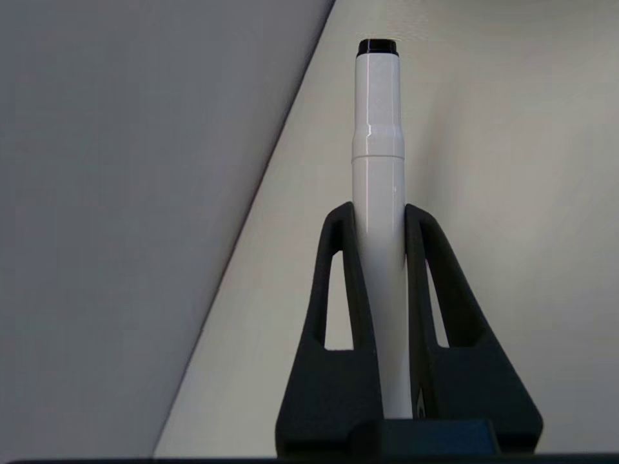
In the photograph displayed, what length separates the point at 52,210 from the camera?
171mm

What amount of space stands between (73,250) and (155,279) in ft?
0.142

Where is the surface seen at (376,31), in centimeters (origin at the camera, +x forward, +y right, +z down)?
(23.0, 3.8, -11.2)

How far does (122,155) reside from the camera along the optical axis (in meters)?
0.185

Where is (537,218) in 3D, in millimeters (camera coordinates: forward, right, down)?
(170, 98, -6)

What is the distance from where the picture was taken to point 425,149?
0.203m

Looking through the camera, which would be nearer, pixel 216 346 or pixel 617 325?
pixel 617 325

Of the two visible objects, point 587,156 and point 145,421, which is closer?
point 587,156

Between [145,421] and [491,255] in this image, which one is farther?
[145,421]

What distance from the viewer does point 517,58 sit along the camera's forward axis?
0.617ft

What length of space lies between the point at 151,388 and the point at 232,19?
196 mm

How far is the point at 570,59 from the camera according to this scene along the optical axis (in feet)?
0.575

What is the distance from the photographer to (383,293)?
0.122 m

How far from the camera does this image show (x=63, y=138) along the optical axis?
6.54 inches

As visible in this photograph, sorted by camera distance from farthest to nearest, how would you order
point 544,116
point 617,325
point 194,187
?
1. point 194,187
2. point 544,116
3. point 617,325

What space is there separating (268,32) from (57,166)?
0.122 metres

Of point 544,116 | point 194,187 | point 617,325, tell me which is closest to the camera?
point 617,325

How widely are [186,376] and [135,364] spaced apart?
0.036 m

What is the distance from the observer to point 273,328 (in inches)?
8.89

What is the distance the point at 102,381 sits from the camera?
0.210 m

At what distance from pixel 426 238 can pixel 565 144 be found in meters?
0.101

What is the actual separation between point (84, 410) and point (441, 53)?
24.9 centimetres

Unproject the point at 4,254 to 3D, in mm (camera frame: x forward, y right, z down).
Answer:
(163, -111, 8)
